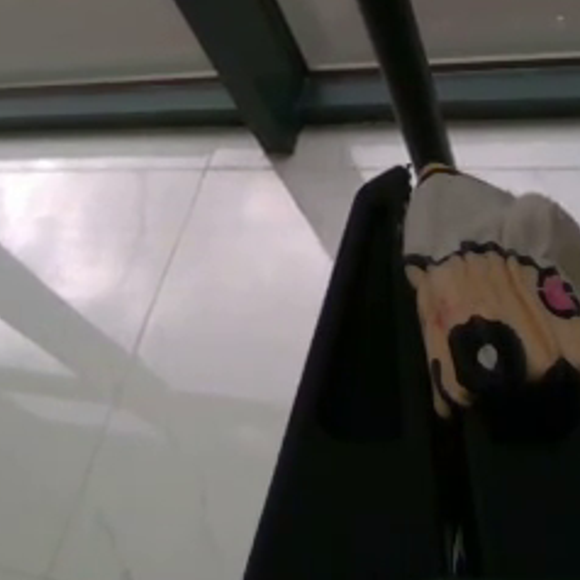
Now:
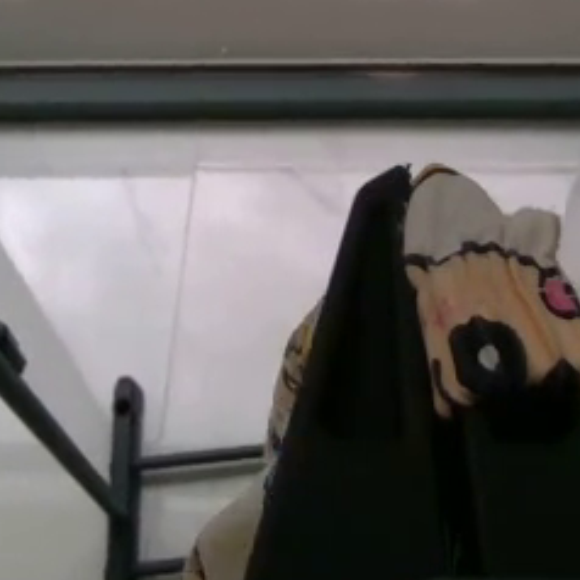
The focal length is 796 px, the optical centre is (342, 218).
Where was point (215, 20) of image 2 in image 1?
out of view
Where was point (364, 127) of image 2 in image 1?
out of view
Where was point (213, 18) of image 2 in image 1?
out of view
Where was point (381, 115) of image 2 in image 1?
out of view
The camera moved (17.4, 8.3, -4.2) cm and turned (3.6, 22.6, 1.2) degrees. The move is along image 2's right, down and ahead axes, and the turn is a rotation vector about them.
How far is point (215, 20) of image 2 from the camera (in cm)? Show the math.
Same point in image 1: out of view, so can't triangulate
Depth ≈ 140.8 cm
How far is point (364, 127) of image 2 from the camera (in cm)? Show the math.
Same point in image 1: out of view, so can't triangulate
Depth ≈ 146.5 cm
